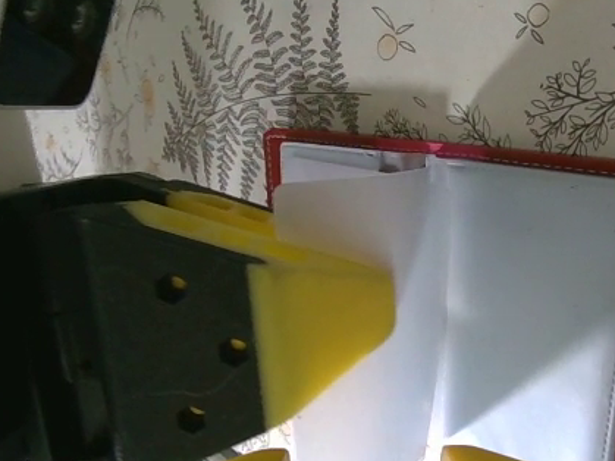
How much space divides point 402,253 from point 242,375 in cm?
5.4

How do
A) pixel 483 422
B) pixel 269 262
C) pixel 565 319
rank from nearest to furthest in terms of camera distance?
pixel 269 262 < pixel 565 319 < pixel 483 422

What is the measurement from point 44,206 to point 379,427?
0.10m

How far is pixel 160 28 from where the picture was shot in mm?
297

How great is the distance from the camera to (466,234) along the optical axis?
0.517ft

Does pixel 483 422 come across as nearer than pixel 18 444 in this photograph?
No

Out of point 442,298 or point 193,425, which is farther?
point 442,298

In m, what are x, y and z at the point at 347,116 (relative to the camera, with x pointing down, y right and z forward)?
(-0.039, 0.014, 0.201)

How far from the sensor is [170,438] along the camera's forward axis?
11.8cm

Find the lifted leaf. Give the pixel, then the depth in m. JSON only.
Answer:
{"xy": [370, 391], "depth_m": 0.151}

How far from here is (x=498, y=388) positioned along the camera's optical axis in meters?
0.16

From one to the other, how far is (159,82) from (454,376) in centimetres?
22.1

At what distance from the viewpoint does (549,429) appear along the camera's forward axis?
145 mm

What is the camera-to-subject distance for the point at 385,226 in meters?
0.14

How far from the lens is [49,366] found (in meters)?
0.13

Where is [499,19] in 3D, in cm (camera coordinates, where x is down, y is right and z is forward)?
(-5.5, 5.0, 14.8)

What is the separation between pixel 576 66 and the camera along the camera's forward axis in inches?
5.27
